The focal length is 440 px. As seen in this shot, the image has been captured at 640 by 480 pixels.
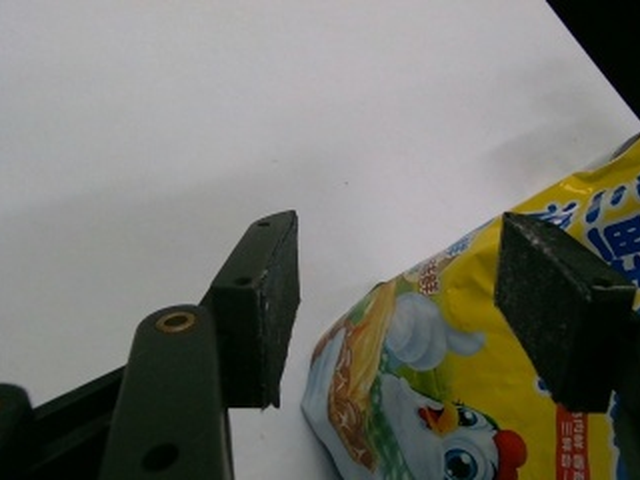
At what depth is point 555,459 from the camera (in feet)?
0.368

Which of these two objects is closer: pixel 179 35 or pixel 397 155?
pixel 179 35

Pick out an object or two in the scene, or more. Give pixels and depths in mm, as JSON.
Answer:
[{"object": "pouch", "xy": [413, 391], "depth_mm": 146}]

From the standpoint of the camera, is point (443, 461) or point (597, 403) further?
point (443, 461)

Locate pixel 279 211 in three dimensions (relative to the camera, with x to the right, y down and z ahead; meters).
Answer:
(-0.022, -0.016, 0.239)

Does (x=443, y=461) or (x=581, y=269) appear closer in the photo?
(x=581, y=269)

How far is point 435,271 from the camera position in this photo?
0.518 ft

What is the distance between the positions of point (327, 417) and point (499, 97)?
0.340 meters

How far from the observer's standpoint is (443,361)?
141mm

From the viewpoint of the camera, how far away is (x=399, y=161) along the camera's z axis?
0.978 ft

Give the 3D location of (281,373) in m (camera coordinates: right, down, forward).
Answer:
(-0.008, 0.027, 0.088)

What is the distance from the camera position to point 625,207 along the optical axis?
4.39 inches

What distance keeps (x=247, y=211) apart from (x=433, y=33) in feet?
0.903

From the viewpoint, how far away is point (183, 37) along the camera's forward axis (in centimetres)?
26.2

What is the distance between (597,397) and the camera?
71 mm

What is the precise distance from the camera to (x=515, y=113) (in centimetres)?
39.5

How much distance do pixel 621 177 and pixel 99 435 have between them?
14.4 cm
